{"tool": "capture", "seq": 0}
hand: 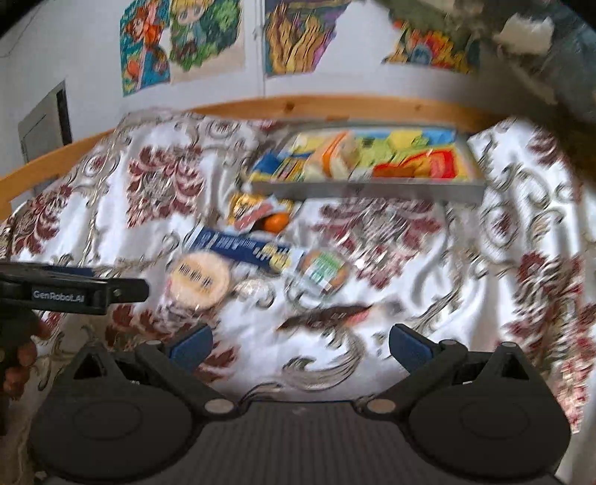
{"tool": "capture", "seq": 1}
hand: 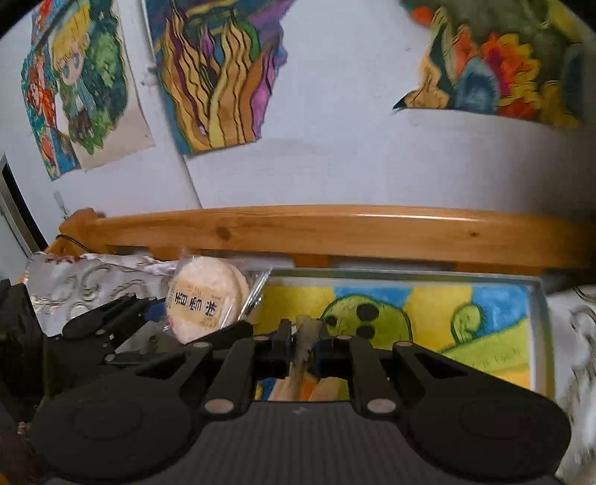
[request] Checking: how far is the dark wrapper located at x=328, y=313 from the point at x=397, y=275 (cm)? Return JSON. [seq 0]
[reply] {"value_cm": 9}
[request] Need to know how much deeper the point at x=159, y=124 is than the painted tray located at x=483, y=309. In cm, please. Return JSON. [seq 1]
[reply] {"value_cm": 9}
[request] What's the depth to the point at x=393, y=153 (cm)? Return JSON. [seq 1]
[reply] {"value_cm": 27}
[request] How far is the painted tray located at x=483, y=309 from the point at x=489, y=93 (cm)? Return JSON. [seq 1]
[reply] {"value_cm": 22}
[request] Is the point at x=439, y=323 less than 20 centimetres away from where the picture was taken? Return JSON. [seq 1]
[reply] {"value": false}
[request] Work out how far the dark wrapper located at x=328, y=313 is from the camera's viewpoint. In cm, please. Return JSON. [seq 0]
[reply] {"value_cm": 27}
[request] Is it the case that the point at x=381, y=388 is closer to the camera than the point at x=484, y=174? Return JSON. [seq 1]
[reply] {"value": true}
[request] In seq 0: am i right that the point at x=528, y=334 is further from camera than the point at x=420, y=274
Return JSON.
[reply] {"value": false}
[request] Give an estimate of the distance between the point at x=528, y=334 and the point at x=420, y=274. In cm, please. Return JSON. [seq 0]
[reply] {"value_cm": 14}
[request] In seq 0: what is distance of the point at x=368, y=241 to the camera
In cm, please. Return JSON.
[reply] {"value_cm": 32}
